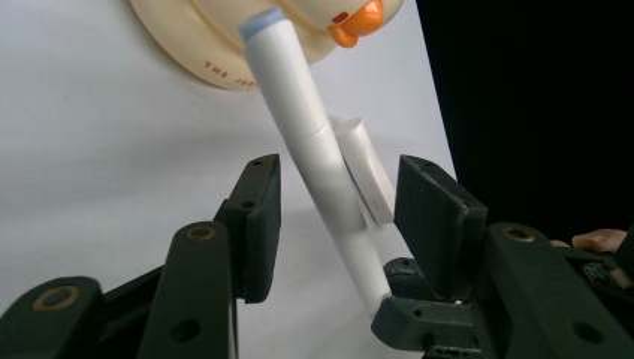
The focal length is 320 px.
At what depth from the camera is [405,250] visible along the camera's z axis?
0.31m

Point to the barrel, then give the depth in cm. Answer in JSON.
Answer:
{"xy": [322, 163], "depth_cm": 9.9}

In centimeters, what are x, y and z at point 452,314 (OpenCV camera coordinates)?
(5.2, 5.1, 12.2)

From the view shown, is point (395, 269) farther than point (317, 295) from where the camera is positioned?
No

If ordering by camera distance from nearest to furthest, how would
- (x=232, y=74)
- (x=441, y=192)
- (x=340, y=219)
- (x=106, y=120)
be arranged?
(x=441, y=192) → (x=340, y=219) → (x=106, y=120) → (x=232, y=74)

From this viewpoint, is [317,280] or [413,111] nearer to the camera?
[317,280]

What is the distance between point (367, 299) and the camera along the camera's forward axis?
0.408 feet

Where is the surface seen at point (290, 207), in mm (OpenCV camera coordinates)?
(-15, 17, 199)

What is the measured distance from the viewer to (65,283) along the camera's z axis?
0.187ft

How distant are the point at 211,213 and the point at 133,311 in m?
0.09

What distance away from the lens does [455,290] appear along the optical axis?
3.29 inches

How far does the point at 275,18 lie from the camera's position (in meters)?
0.08

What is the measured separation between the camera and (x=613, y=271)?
5.86 inches

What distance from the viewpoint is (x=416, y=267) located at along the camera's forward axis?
147 mm

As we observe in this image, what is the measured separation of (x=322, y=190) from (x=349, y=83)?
0.671ft

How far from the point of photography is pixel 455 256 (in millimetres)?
79

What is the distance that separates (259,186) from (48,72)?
9.5 cm

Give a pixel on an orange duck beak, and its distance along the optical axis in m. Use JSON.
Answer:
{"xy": [358, 17], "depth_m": 0.119}

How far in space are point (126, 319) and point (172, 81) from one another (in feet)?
0.40
